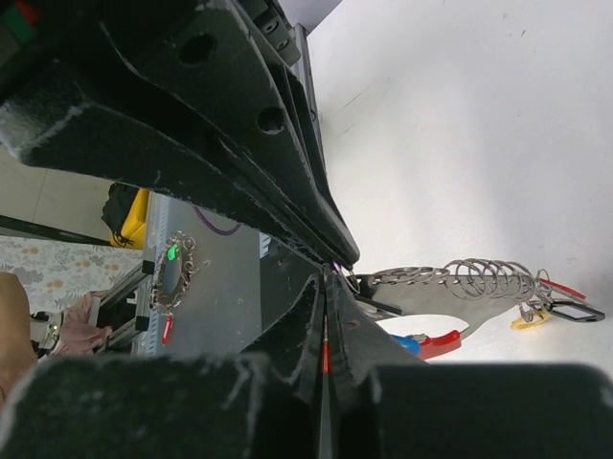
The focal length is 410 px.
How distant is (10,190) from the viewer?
2497 millimetres

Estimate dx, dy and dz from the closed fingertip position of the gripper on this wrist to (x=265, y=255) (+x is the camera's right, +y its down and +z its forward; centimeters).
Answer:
(-6.5, 1.9, 45.4)

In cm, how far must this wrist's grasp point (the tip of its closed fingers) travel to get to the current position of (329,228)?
2.0

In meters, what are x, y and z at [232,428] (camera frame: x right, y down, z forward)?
(-0.005, 0.015, 0.030)

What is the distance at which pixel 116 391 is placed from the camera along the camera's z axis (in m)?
0.032

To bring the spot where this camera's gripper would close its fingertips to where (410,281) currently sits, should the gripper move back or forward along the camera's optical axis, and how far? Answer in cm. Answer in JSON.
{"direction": "forward", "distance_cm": 4.0}

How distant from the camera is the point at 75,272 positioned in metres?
2.480

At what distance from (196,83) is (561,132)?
34.0cm

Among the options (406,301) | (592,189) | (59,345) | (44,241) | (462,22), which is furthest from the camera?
(44,241)

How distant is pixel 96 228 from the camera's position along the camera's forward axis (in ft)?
8.929

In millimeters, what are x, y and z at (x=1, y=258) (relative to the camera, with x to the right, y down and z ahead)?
(-1654, 159, 2323)

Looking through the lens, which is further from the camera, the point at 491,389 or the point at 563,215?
the point at 563,215

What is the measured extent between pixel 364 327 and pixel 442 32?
47.1cm

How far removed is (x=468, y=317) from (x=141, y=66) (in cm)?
21.5

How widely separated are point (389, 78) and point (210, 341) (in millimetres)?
467

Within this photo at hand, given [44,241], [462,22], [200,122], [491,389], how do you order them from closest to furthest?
[491,389] → [200,122] → [462,22] → [44,241]

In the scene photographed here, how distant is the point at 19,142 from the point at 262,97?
2.08 inches

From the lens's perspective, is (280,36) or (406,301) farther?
(406,301)

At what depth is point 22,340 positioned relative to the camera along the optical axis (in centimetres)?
91.0

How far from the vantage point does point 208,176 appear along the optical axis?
0.118 meters

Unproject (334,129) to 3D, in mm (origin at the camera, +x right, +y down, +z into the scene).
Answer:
(40, -137, 568)

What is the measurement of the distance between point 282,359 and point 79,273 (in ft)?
9.055

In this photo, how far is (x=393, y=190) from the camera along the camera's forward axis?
456 mm

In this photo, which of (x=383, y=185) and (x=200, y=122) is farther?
(x=383, y=185)

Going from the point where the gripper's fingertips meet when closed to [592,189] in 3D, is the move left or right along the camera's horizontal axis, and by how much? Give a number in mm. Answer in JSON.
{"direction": "right", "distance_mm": 211}

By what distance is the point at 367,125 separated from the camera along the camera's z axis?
519 millimetres

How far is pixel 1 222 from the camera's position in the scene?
2.399 metres
